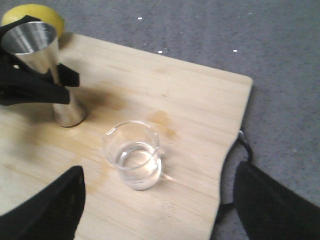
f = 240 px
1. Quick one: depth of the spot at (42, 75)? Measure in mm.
The camera sees the spot at (42, 75) at a depth of 240 mm.
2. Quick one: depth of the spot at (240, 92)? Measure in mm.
The camera sees the spot at (240, 92) at a depth of 318 mm.
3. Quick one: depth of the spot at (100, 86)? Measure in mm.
The camera sees the spot at (100, 86) at a depth of 337 mm.
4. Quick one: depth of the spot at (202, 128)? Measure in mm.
The camera sees the spot at (202, 128) at a depth of 289 mm.
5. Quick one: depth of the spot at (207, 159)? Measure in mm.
The camera sees the spot at (207, 159) at a depth of 266 mm.
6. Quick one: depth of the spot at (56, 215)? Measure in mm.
The camera sees the spot at (56, 215) at a depth of 84 mm.
